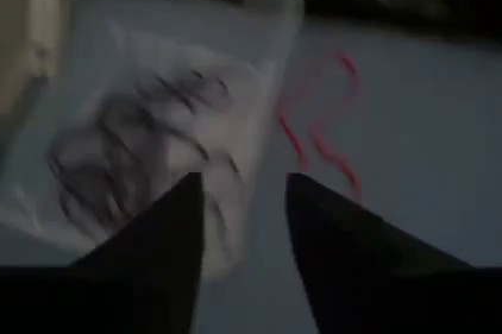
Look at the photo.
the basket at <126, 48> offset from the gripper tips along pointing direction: 219 millimetres
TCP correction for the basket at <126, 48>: Left: 80 millimetres and up: 2 millimetres
